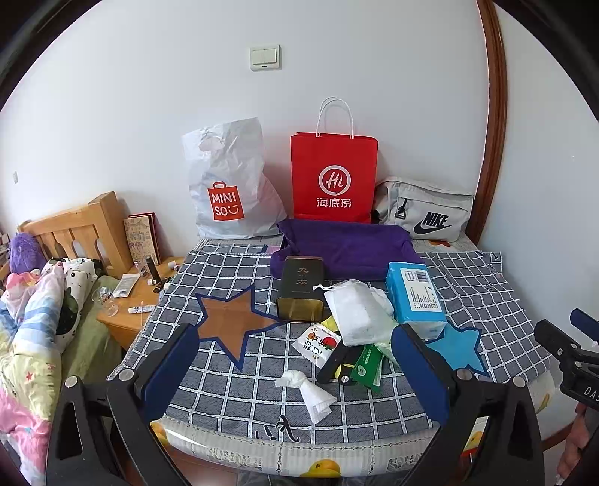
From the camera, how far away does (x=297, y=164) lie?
56.6 cm

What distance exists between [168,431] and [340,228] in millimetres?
622

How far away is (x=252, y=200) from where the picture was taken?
1.755 ft

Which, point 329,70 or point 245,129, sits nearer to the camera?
point 245,129

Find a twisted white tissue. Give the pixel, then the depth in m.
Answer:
(307, 389), 0.285 m

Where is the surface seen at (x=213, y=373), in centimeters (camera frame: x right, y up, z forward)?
(-13.2, -18.0, 31.8)

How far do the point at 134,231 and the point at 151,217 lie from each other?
10.6 centimetres

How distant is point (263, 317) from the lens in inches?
16.44

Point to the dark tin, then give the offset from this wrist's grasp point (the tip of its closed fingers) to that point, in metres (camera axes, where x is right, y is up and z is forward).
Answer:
(301,288), offset (0.010, -0.014, 0.261)

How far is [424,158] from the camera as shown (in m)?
0.633

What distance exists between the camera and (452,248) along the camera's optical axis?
1.997 ft

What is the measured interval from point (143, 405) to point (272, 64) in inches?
29.47

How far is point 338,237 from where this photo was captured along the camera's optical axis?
0.629 m

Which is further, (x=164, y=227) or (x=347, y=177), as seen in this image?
(x=164, y=227)

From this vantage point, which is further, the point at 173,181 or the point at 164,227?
the point at 164,227

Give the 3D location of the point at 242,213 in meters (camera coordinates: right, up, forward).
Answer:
(-0.133, 0.116, 0.557)

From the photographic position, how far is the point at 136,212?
0.772 m

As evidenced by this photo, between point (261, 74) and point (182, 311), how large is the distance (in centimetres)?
66.5

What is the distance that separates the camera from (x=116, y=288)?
693mm
